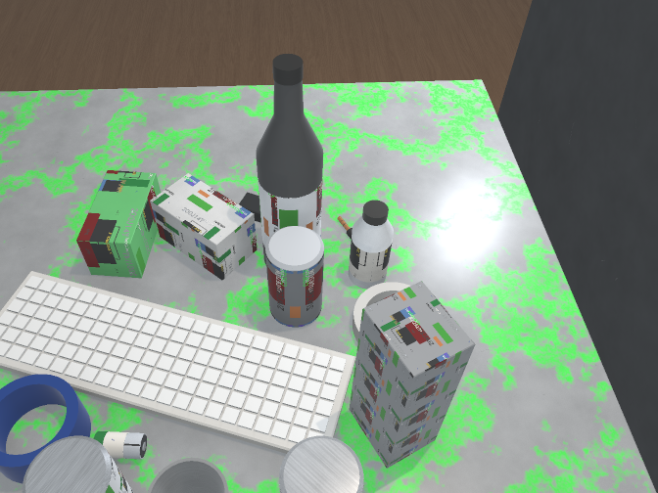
Relative to the camera, is the bottle seen at (370, 246) farther off than pixel (374, 188)? (Y/N) -> N
Relative to the camera, is the box seen at (205, 225) farther off than pixel (420, 11)? (Y/N) -> N
Relative to the camera, is pixel (86, 271) farther off than pixel (306, 275)? (Y/N) -> Y
